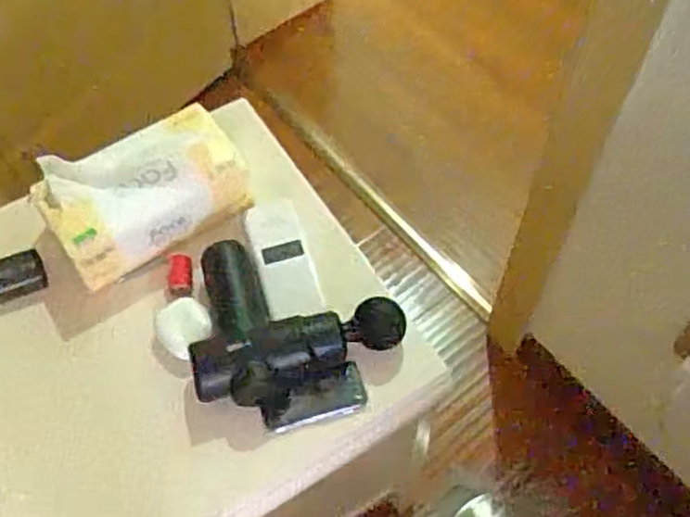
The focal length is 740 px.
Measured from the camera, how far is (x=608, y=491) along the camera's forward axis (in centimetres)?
102.2

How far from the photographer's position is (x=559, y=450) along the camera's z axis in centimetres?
106.2

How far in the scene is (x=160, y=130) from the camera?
65.6 cm

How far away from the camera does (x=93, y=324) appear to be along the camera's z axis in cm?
65.0

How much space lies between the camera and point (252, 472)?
1.917ft

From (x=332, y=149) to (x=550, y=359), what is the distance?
54.4 centimetres

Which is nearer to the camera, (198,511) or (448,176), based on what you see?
(198,511)

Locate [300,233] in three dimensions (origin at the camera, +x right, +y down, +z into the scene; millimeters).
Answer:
(-40, -22, 674)

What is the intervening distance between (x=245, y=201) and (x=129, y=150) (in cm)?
11.2

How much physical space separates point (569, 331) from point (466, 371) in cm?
17.1

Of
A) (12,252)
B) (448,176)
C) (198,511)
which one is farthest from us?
(448,176)

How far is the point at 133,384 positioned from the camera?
62.9 centimetres

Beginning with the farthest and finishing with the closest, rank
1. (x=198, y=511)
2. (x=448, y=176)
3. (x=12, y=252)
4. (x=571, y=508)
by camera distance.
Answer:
(x=448, y=176)
(x=571, y=508)
(x=12, y=252)
(x=198, y=511)

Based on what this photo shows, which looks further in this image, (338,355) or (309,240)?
(309,240)

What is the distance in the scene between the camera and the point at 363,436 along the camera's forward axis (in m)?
0.598

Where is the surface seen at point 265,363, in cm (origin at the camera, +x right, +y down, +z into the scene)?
(-6.2, 8.3, 58.0)

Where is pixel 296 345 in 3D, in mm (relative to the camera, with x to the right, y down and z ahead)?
(-39, 69, 590)

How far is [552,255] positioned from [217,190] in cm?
61.0

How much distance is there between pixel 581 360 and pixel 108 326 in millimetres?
712

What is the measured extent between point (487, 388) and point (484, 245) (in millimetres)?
286

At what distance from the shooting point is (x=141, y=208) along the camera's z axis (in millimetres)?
648

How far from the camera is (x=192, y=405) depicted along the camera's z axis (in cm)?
61.2

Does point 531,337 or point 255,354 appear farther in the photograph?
point 531,337
